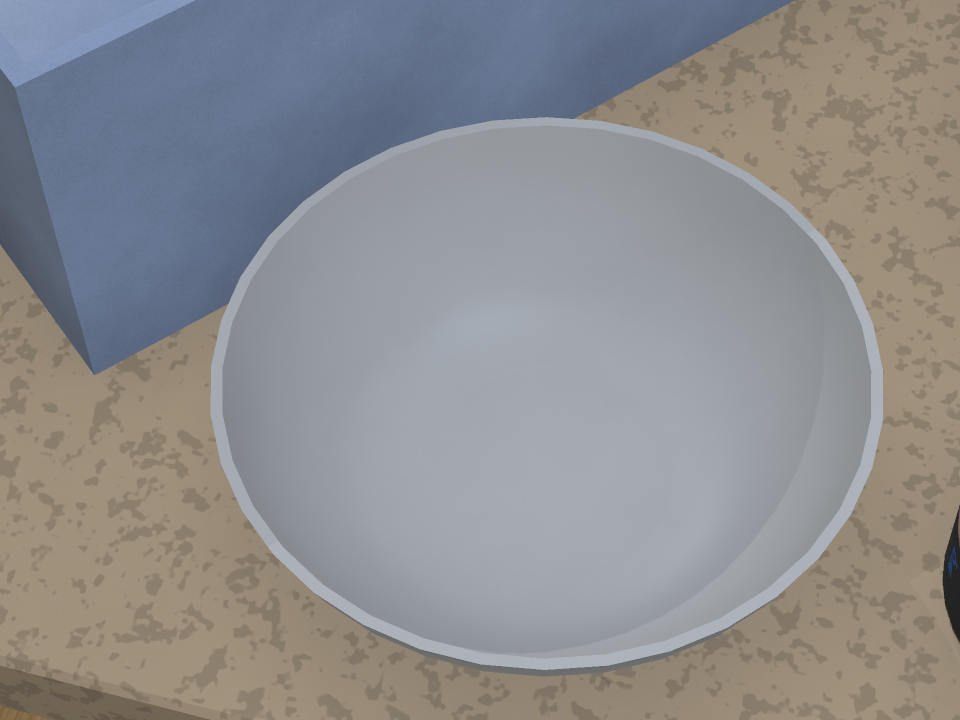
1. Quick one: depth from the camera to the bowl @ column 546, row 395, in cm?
62.1
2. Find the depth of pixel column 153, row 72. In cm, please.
56.0
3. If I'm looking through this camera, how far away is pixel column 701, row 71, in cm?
69.6
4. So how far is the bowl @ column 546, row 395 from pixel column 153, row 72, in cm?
14.3
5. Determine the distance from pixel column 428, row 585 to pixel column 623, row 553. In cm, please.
5.3
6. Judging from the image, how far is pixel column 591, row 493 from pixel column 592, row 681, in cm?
5.5
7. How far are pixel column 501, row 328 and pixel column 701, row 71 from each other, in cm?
12.1
